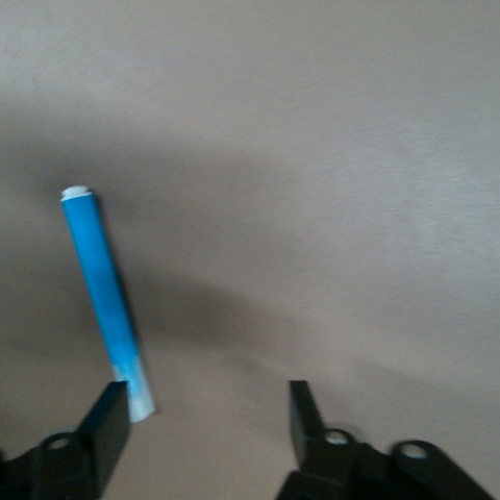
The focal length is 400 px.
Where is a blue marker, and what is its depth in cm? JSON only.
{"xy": [78, 200], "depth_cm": 20.5}
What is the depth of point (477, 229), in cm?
19.9
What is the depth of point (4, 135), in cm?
21.6
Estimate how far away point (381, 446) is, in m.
0.22
